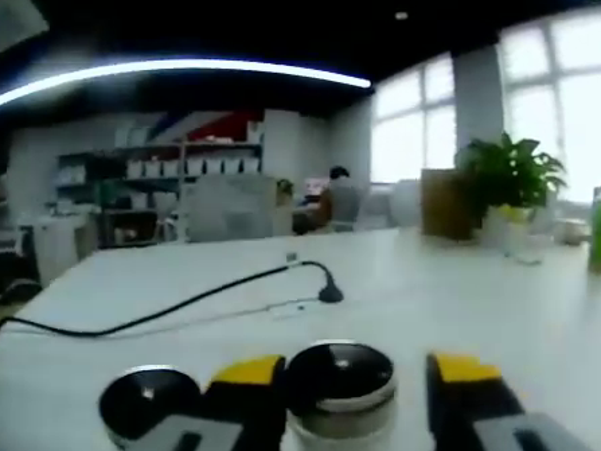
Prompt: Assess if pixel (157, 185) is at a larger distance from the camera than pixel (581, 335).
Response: yep

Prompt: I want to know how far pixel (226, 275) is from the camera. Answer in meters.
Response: 0.53 meters

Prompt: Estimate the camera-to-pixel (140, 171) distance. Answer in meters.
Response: 4.27 meters

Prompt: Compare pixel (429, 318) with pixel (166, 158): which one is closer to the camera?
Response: pixel (429, 318)

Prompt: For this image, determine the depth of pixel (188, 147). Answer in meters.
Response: 4.52 meters

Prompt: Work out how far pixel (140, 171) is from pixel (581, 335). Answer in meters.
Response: 5.26 meters

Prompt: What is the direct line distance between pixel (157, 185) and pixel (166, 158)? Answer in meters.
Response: 0.48 meters

